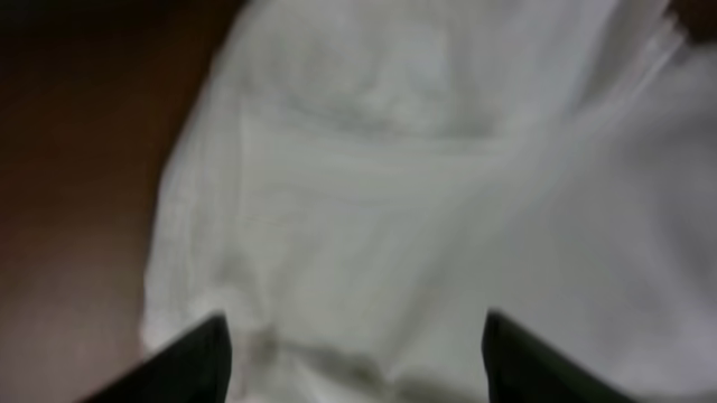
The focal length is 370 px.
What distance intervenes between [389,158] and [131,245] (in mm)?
144

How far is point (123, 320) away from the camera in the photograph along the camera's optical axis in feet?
0.670

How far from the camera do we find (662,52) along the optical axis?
0.556 ft

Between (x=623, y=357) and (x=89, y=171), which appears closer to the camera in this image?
(x=89, y=171)

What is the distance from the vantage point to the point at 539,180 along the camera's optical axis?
18.6cm

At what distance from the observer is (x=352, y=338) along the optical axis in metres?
0.208

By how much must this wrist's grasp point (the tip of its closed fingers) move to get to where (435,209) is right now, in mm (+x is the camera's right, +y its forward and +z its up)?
(40, 94, 30)

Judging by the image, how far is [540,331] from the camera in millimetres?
208

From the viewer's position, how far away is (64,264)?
0.195 meters

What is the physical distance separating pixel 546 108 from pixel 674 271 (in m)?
0.120

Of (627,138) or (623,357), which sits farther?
(623,357)

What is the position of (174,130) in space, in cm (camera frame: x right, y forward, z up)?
(-9.1, 17.8, 3.5)

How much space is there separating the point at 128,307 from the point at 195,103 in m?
0.121

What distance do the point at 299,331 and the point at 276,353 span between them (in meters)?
0.020

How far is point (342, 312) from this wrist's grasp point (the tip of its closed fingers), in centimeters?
11.3

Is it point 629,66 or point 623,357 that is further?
point 623,357

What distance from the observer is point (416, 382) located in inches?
8.51

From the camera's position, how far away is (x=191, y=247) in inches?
7.64

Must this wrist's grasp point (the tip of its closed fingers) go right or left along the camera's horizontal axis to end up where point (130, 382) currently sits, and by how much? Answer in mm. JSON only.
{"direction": "left", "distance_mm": 38}

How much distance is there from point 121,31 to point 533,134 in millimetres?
202

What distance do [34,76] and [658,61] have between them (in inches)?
11.65

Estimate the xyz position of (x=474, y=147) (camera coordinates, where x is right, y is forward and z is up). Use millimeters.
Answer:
(57, 182, 28)

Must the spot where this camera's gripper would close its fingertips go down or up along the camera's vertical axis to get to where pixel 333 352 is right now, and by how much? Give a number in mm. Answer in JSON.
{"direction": "down", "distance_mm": 53}

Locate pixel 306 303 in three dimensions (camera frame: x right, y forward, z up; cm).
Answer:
(-3.0, 20.3, -5.7)

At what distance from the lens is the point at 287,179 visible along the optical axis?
0.608ft
